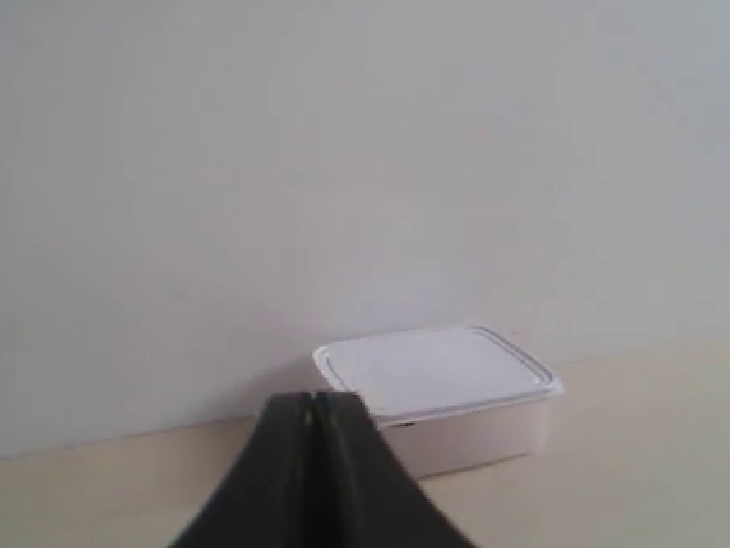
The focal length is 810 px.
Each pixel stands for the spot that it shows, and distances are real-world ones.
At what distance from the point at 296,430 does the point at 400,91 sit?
1.892ft

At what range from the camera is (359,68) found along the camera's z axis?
63.0 cm

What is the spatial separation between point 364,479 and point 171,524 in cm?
53.2

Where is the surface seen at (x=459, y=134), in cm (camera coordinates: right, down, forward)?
(8.0, -11.9, 69.0)

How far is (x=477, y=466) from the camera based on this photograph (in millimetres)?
664

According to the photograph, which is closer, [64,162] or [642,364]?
[64,162]

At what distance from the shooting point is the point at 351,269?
27.57 inches

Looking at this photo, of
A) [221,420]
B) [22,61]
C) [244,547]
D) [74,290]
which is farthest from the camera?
[221,420]

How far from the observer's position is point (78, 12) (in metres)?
0.536

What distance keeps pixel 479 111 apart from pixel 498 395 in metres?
0.236

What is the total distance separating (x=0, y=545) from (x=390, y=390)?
30.1cm

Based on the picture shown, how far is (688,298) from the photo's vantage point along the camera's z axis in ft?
2.867

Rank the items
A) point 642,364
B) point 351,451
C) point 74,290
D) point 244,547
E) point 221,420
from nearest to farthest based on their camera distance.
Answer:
point 244,547 → point 351,451 → point 74,290 → point 221,420 → point 642,364

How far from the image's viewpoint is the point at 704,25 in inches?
29.40

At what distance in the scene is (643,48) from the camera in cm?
73.1

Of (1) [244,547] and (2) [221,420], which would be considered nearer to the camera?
(1) [244,547]

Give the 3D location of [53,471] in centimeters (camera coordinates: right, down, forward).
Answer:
(-24.7, 15.6, 63.6)

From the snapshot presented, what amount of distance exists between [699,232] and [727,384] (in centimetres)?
14.9

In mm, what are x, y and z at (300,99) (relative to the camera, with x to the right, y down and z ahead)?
(-50, -135, 621)

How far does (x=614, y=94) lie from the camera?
73.6 cm

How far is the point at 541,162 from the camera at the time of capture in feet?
2.409

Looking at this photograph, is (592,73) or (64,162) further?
(592,73)

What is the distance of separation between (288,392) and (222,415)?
0.202 feet
